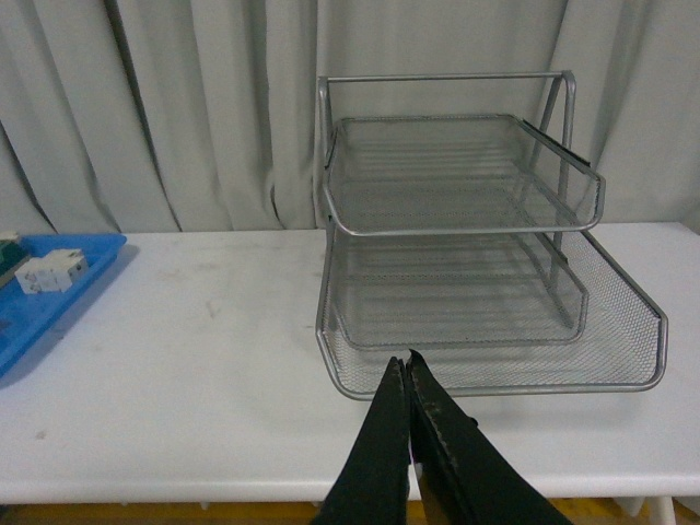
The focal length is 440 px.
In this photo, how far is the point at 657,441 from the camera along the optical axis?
384mm

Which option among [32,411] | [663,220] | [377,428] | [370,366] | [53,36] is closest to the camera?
[377,428]

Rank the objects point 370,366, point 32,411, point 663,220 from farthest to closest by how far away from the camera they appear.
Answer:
point 663,220
point 32,411
point 370,366

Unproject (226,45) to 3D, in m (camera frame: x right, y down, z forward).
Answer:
(-0.161, -0.291, 0.565)

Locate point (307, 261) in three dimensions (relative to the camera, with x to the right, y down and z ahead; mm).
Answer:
(-65, -9, 662)

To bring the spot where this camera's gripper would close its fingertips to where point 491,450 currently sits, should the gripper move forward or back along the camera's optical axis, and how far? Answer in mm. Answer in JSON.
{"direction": "back", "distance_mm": 31}

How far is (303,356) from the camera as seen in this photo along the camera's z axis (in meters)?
0.491

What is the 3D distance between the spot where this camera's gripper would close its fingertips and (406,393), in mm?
17

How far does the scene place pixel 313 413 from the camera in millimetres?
421

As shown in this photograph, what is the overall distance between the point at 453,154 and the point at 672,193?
1.195 ft

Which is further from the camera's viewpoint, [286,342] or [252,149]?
[252,149]

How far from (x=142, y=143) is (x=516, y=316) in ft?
1.937

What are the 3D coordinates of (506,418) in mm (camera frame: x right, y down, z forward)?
(148, 143, 411)

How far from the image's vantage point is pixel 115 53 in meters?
0.586

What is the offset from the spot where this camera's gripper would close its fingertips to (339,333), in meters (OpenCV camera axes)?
(-0.017, 0.030, 0.250)

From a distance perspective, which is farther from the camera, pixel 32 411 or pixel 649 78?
pixel 649 78

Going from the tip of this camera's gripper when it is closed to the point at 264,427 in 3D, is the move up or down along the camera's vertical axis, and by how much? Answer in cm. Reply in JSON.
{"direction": "down", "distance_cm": 12.8}

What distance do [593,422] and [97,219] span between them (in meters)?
0.769

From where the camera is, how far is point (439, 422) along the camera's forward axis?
0.075 metres

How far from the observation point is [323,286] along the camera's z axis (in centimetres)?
37.3

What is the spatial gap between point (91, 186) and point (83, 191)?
0.048 ft

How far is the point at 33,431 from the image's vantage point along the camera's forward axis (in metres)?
0.412

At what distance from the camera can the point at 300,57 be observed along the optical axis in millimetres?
578

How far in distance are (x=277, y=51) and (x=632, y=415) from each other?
582 millimetres

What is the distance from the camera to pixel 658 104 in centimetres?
61.2

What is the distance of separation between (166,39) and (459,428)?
2.148 feet

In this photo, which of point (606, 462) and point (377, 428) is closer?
point (377, 428)
